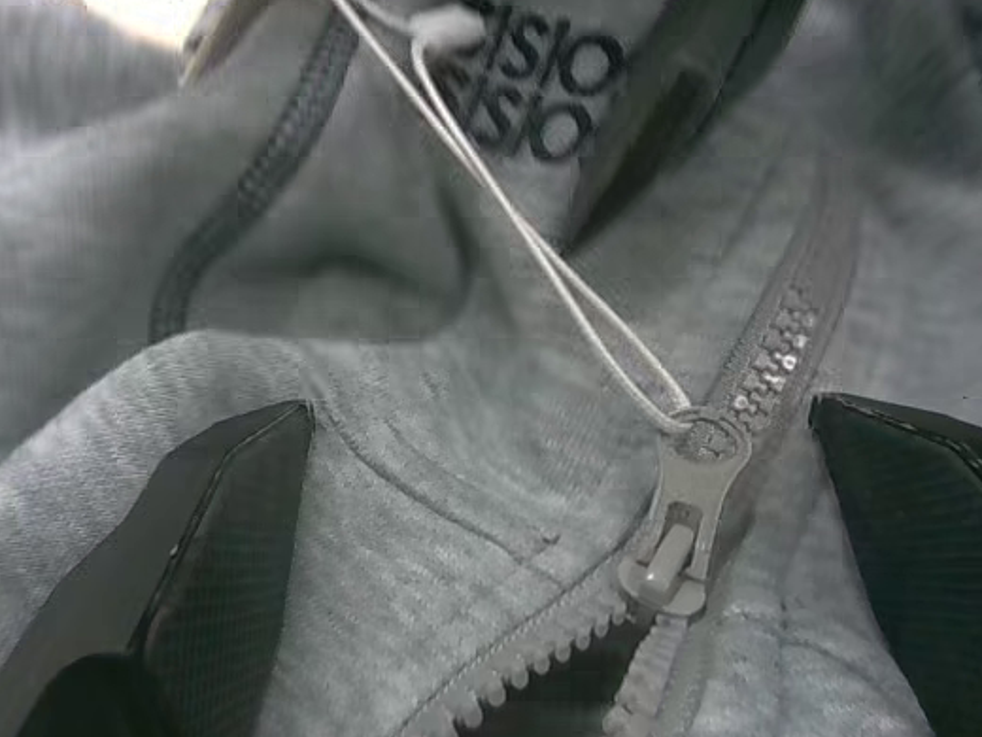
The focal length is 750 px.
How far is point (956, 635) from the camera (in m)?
0.074
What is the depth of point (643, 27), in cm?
11.7
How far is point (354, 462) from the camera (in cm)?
9.7
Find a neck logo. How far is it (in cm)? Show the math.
Position in the image: (527, 93)
Edges: (450, 59), (602, 110)
Apparent size = sqrt((602 - 450)^2 + (110 - 59)^2) = 160 px
Physical size: about 2.5 cm
Distance = focal length * physical size / apparent size = 750 * 2.5 / 160 = 11.7 cm
